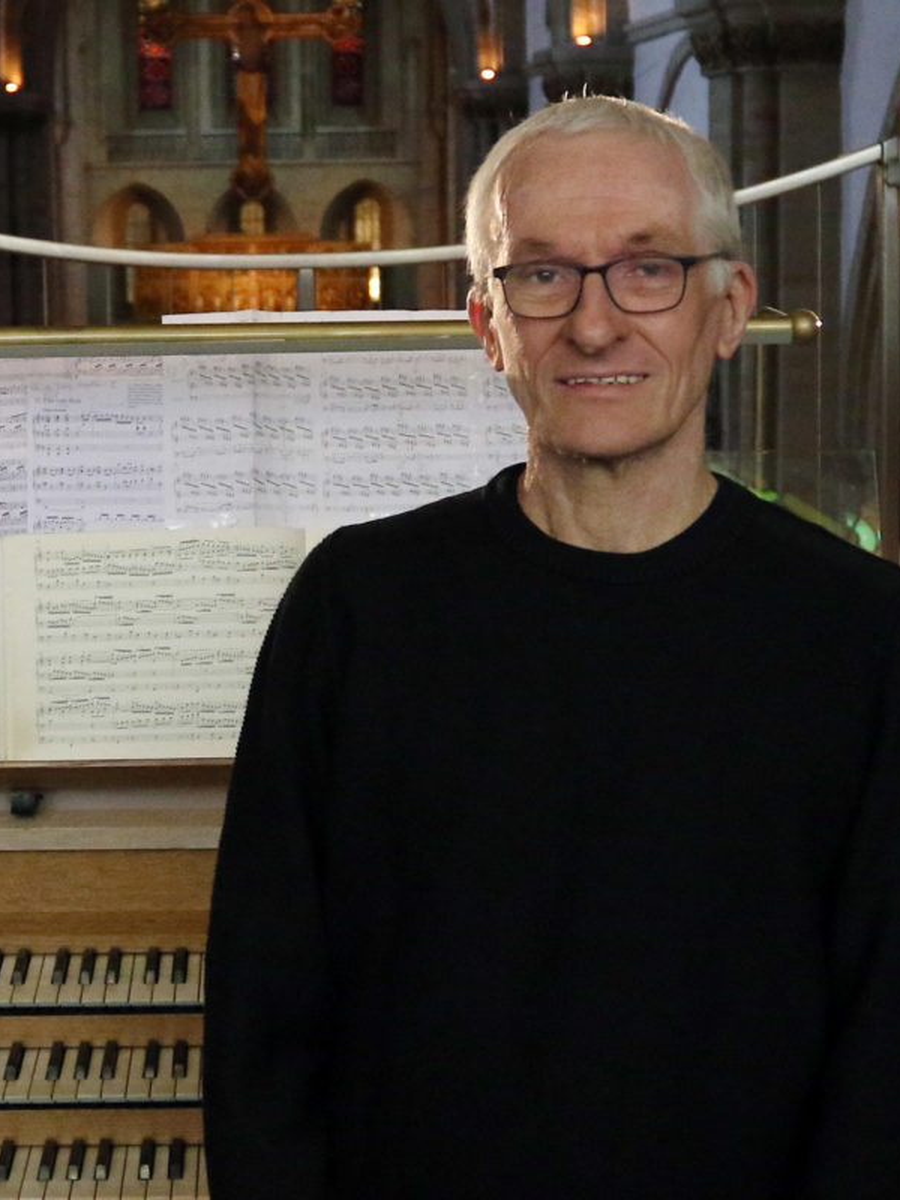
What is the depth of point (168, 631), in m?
2.26
